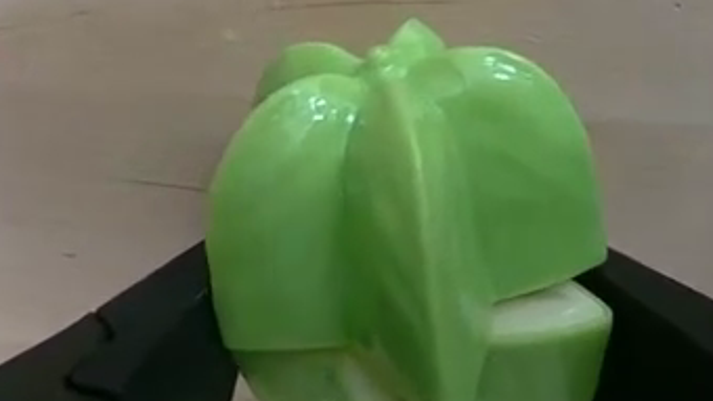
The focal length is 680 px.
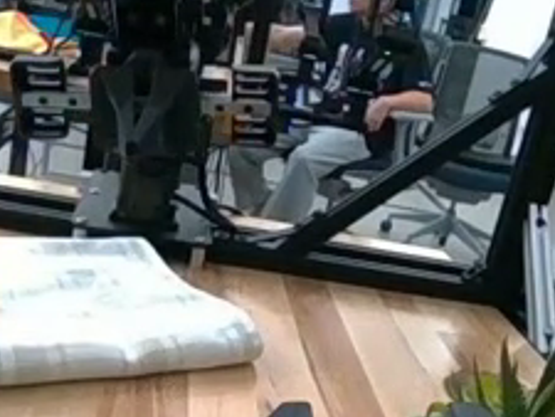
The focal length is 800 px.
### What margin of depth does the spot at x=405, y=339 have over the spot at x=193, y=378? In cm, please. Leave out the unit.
14.5

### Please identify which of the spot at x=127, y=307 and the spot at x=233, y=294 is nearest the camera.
spot at x=127, y=307

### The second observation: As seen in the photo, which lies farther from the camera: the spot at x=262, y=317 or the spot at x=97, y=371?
spot at x=262, y=317

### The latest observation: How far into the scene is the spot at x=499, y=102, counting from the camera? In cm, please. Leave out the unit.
75.7

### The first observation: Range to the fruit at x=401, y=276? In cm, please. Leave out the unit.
7.7

